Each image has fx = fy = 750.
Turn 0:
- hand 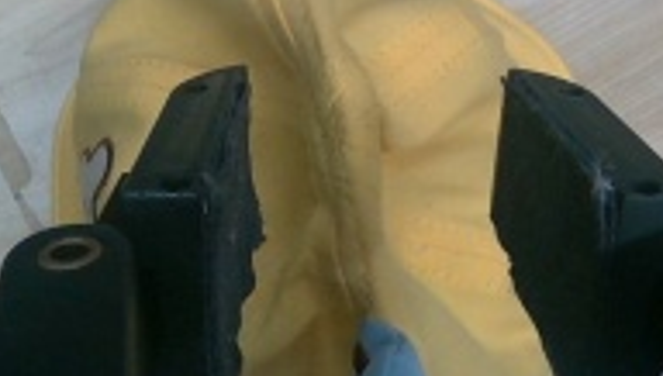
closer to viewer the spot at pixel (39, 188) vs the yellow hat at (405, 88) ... the yellow hat at (405, 88)
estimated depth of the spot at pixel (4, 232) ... 271 mm
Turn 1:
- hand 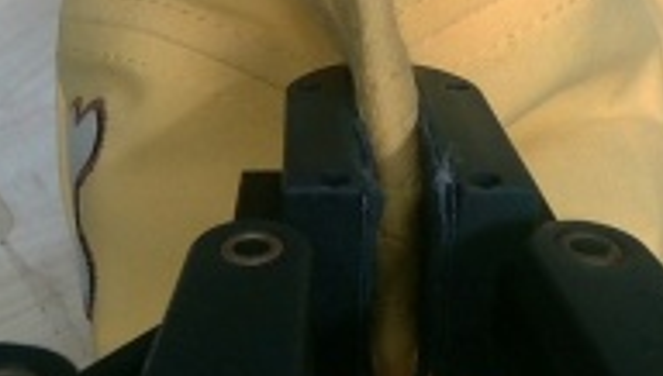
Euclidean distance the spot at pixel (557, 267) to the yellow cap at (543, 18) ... 77 mm
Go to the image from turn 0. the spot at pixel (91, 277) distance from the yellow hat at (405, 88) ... 120 mm
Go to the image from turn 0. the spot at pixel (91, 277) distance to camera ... 69 mm
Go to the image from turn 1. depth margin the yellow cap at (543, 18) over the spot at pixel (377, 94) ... 42 mm
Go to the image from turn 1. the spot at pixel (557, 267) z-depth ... 73 mm
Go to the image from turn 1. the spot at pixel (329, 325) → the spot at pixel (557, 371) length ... 26 mm
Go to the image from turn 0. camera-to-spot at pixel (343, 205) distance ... 142 mm
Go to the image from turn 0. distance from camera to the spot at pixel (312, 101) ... 147 mm
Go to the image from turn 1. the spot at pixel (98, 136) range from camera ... 146 mm
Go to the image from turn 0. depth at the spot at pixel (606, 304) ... 79 mm
